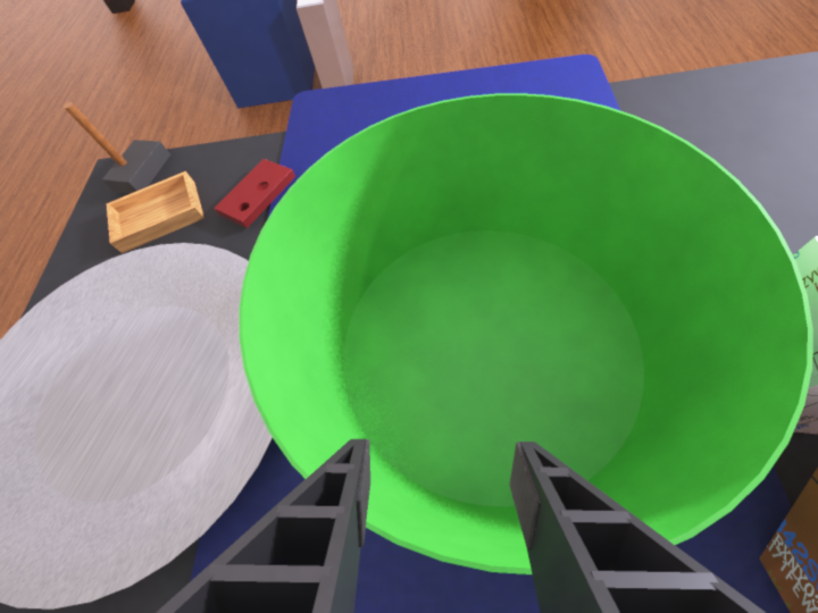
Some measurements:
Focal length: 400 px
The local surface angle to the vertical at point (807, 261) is 0°.
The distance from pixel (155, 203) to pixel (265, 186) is 11.7 centimeters.
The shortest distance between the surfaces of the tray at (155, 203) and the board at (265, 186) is 1.6 centimeters.
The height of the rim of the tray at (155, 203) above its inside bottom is 1.2 centimeters.
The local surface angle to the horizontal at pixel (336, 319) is 73°.
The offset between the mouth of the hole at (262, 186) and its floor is 0.3 centimeters.
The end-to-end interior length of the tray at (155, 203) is 7.5 centimeters.
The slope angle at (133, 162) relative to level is 0°.
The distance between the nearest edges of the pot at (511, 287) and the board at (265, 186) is 13.2 centimeters.
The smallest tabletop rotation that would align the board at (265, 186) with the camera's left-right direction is 59°.
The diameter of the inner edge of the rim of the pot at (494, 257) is 24.6 centimeters.
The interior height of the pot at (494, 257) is 10.2 centimeters.
